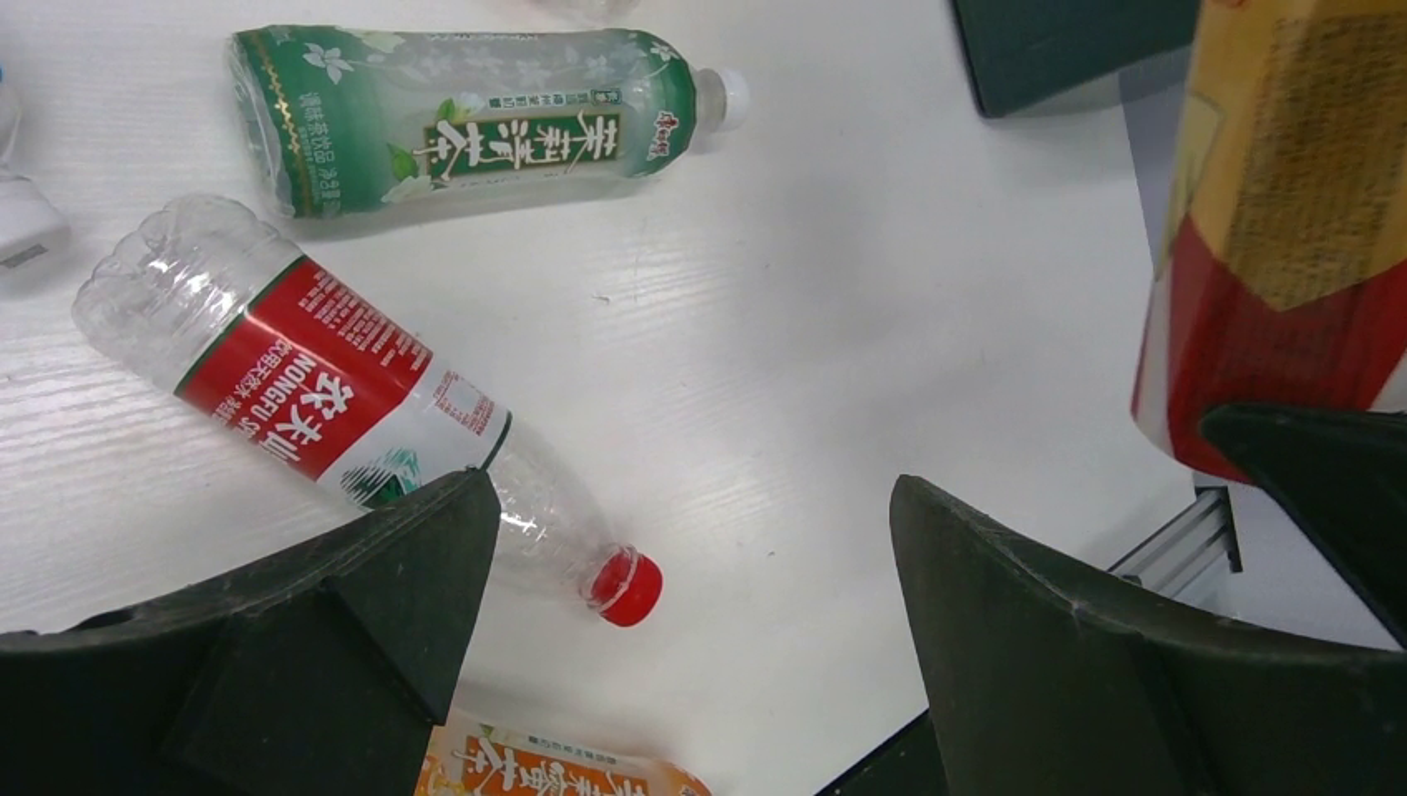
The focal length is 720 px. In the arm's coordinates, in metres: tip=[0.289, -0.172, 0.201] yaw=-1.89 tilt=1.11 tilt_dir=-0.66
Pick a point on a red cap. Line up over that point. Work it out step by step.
Red cap: at (628, 587)
Going straight down, the gripper lands at: (451, 484)
Error right in the picture: about 0.064 m
Error up in the picture: about -0.043 m
Picture right, in the arm's axes = (cos(yaw), sin(yaw)) = (cos(-1.89), sin(-1.89)) = (-0.314, -0.949)
Picture up, in the arm's axes = (-sin(yaw), cos(yaw)) = (0.949, -0.314)
Move = error right * picture right + error up * picture up = 0.064 * (-0.314, -0.949) + (-0.043) * (0.949, -0.314) = (-0.061, -0.047) m
New position = tip + move = (0.289, -0.172) + (-0.061, -0.047) = (0.228, -0.219) m
Distance to move = sqrt((-0.061)^2 + (-0.047)^2) = 0.077 m
Lined up to begin with (within 0.02 m)? 0.077 >= 0.02, so no
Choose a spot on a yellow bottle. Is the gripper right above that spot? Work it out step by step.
Yellow bottle: at (485, 762)
Going straight down, the gripper lands at: (451, 484)
Error right in the picture: about 0.004 m
Error up in the picture: about -0.101 m
Picture right, in the arm's axes = (cos(yaw), sin(yaw)) = (cos(-1.89), sin(-1.89)) = (-0.314, -0.949)
Picture up, in the arm's axes = (-sin(yaw), cos(yaw)) = (0.949, -0.314)
Move = error right * picture right + error up * picture up = 0.004 * (-0.314, -0.949) + (-0.101) * (0.949, -0.314) = (-0.097, 0.028) m
New position = tip + move = (0.289, -0.172) + (-0.097, 0.028) = (0.192, -0.144) m
Distance to move = sqrt((-0.097)^2 + 0.028^2) = 0.101 m
Lined up (within 0.02 m)? 0.101 >= 0.02, so no
